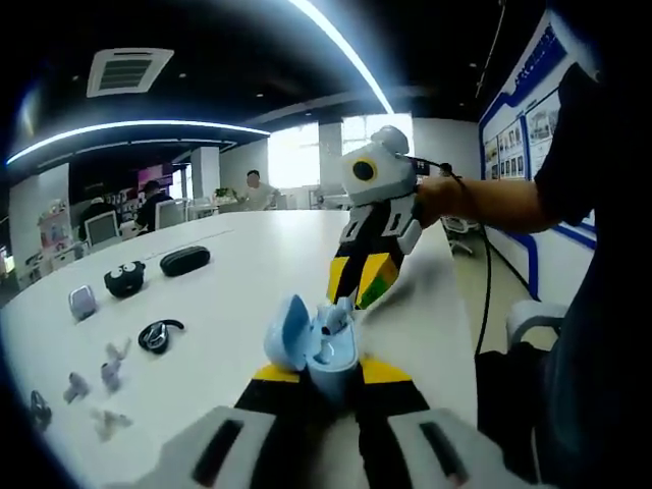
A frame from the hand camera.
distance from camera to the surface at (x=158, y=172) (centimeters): 208
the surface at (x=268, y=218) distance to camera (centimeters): 76
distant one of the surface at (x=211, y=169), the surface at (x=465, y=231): surface at (x=211, y=169)
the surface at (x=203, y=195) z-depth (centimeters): 522
